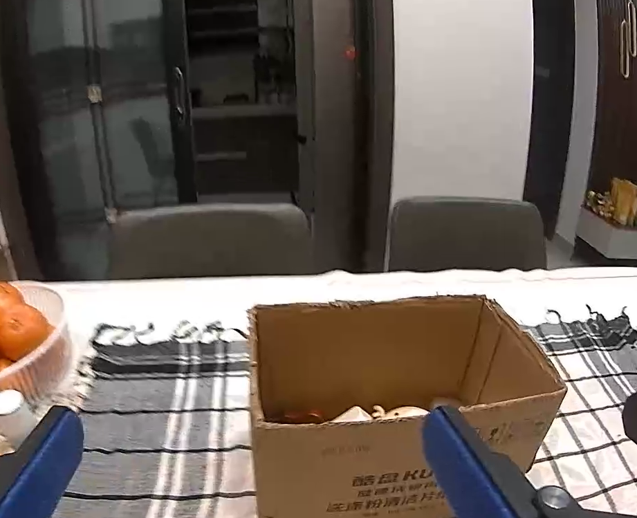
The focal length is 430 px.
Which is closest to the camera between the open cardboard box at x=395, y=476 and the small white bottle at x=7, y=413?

The open cardboard box.

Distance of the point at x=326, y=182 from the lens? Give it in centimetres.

Roughly 177.6 centimeters.

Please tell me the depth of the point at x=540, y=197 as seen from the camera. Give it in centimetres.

Roughly 309.7 centimeters.

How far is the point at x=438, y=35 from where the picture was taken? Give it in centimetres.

Roughly 134.0 centimeters.

